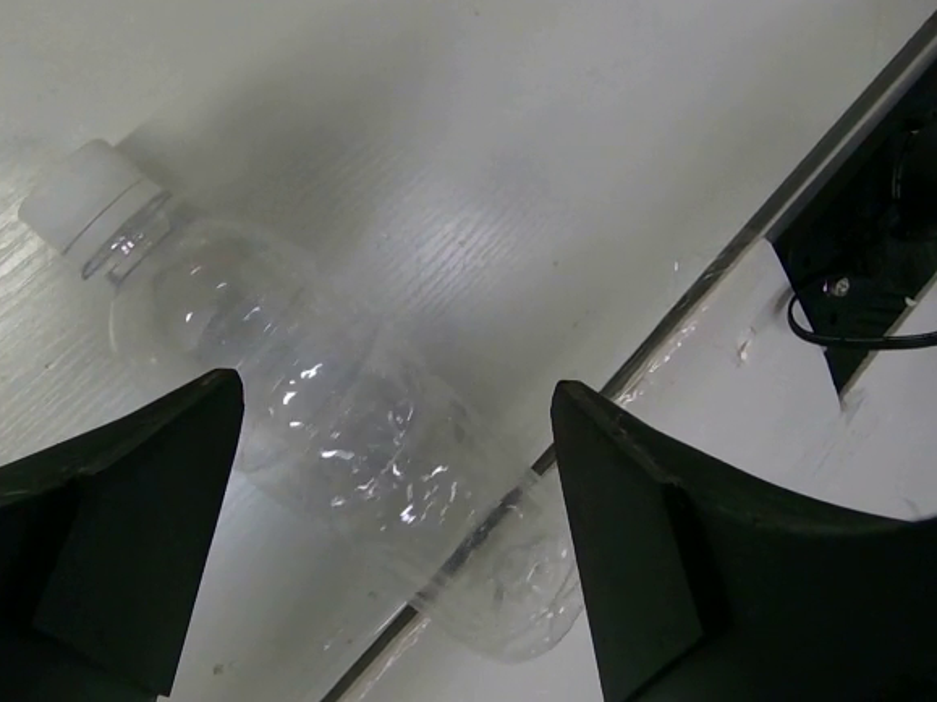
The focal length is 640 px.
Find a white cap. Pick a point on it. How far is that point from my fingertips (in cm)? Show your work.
Where the fingertips would meet: pixel (393, 390), depth ≈ 14.9 cm
White cap: pixel (83, 201), depth ≈ 19.0 cm
Forward = object depth − fingertip depth = 19.0 − 14.9 = 4.1 cm
Right of the fingertips ≈ -9.5 cm
Down from the fingertips ≈ -5.2 cm
Straight-line distance = √(forward² + right² + down²) = √(4.1² + (-9.5)² + (-5.2)²) = 11.6 cm
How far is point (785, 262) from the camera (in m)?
0.311
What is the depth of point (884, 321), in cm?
35.2
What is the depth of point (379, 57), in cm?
22.0
